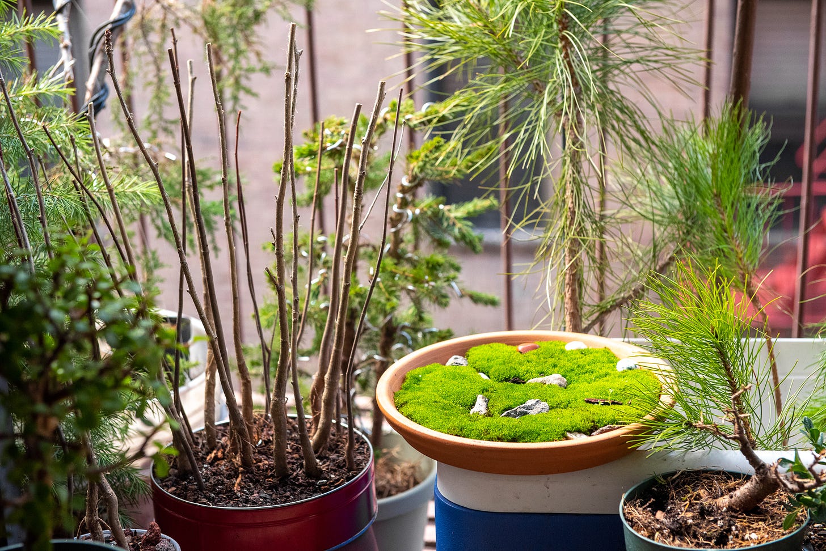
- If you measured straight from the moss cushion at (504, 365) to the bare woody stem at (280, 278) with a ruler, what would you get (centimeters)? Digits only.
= 28.4
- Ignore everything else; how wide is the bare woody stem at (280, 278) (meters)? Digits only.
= 0.013
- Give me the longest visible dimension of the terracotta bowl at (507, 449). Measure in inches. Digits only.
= 9.6
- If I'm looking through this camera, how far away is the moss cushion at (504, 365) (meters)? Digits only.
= 1.136
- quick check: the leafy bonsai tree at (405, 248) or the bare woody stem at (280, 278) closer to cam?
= bare woody stem
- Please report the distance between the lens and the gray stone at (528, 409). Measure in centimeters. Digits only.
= 103.8
